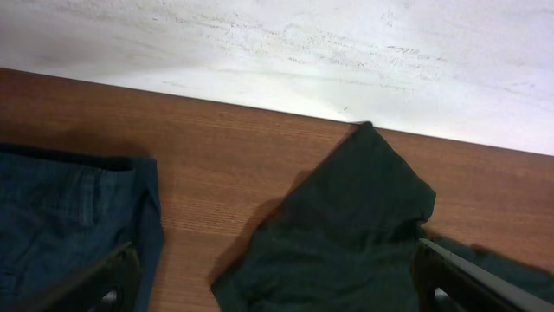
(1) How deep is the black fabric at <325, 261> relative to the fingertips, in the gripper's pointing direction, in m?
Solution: 0.154 metres
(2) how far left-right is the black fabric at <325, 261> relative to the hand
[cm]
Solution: right 5.3 centimetres
